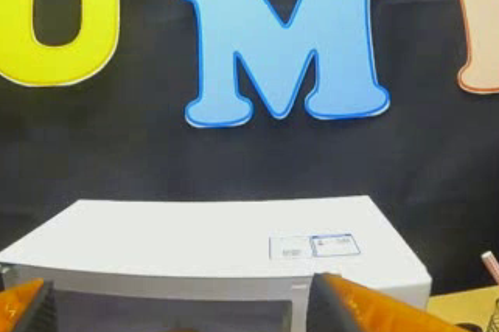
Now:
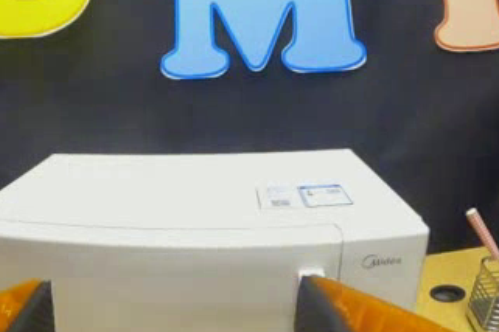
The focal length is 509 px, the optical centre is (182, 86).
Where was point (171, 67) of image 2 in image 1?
[196, 115]
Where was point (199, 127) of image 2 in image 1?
[224, 174]
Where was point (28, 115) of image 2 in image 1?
[58, 161]
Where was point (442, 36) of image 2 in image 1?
[465, 78]
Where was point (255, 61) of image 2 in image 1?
[279, 108]
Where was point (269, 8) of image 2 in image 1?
[292, 56]
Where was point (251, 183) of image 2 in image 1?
[265, 235]
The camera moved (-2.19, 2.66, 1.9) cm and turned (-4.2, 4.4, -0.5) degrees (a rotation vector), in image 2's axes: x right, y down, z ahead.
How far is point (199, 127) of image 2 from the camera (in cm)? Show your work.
Same point in image 1: (224, 174)
Lens distortion: too large to triangulate
Depth by eye ~ 81.3 cm
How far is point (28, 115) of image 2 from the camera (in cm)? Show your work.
Same point in image 1: (58, 161)
Lens distortion: too large to triangulate
Depth by eye ~ 83.4 cm
